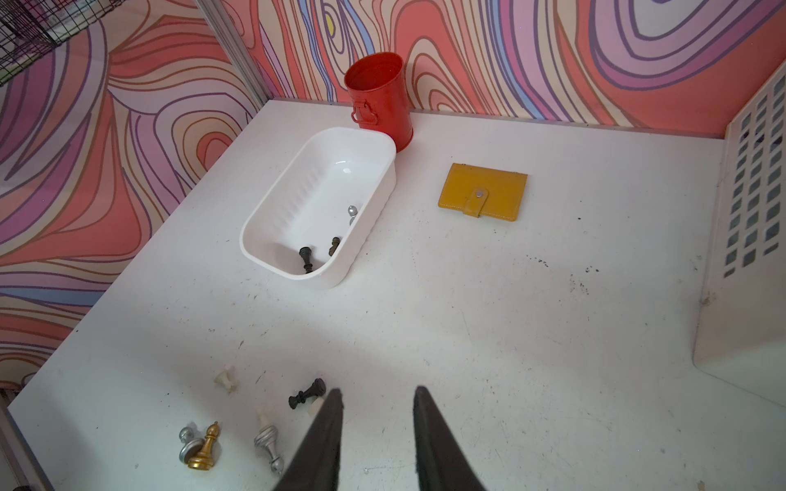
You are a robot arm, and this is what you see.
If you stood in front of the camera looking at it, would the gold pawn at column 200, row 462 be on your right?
yes
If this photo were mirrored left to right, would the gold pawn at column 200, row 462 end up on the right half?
yes
